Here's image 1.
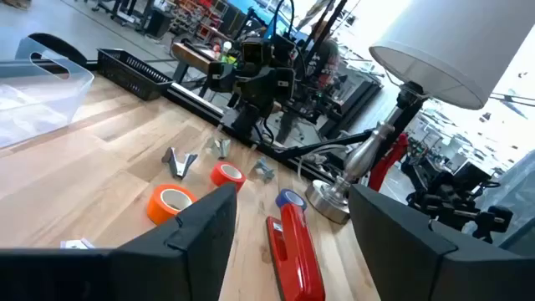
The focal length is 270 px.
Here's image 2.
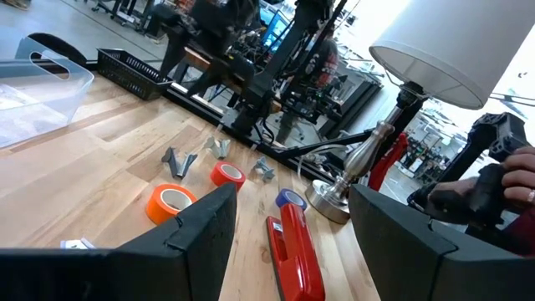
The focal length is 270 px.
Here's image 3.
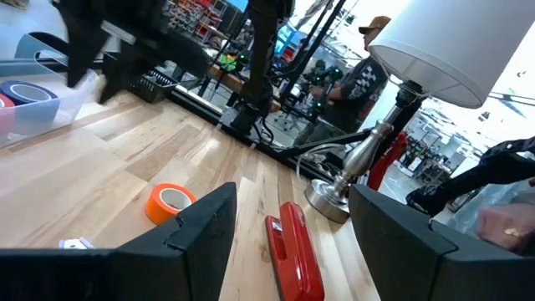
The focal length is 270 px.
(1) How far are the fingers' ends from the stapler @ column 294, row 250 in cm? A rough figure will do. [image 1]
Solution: 29 centimetres.
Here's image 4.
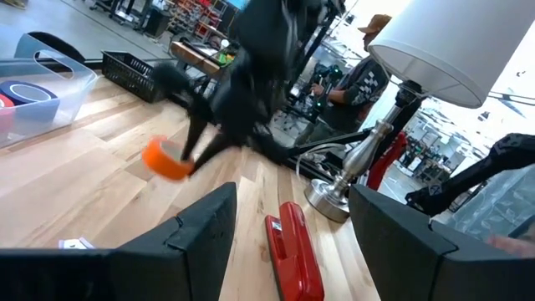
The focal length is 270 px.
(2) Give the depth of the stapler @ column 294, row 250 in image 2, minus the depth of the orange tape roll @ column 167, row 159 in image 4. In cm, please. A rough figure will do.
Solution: 7 centimetres.
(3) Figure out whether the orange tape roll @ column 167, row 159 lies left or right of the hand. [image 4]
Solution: Left.
